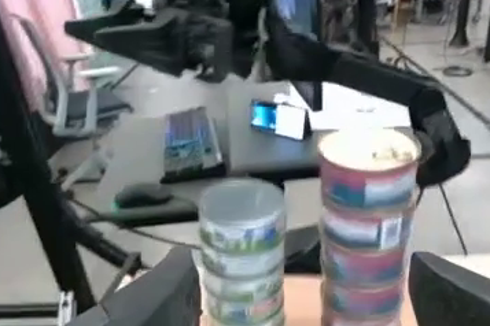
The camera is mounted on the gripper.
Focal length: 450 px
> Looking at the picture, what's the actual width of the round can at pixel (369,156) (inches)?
3.1 inches
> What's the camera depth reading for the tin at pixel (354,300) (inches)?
16.4 inches
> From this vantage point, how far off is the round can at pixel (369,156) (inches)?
14.7 inches
